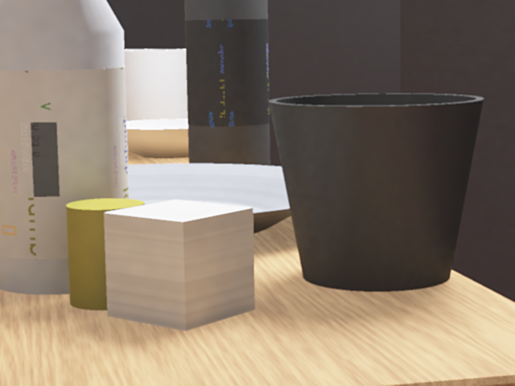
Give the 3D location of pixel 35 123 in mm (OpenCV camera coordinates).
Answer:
(-90, -28, 489)

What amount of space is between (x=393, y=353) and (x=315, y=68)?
341.1cm

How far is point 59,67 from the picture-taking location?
1.595 feet

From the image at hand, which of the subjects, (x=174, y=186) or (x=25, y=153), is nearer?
(x=25, y=153)

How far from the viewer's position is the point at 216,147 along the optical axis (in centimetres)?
85.3

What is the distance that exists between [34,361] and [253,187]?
354mm

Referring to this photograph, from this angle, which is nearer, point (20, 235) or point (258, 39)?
point (20, 235)

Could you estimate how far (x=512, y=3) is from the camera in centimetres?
128.2

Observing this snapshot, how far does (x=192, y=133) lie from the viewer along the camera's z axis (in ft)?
2.84

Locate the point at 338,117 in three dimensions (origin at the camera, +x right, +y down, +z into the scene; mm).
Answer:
(32, -30, 474)

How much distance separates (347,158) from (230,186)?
276 millimetres

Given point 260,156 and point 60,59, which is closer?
point 60,59

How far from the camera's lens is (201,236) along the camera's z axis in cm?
43.7

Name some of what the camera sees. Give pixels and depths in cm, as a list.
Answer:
- cup (376, 185): 47.8 cm

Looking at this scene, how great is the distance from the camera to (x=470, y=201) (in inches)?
56.10

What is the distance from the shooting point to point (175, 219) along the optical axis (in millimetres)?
432

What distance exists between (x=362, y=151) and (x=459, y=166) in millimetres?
45

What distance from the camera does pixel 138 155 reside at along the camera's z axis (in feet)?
3.45
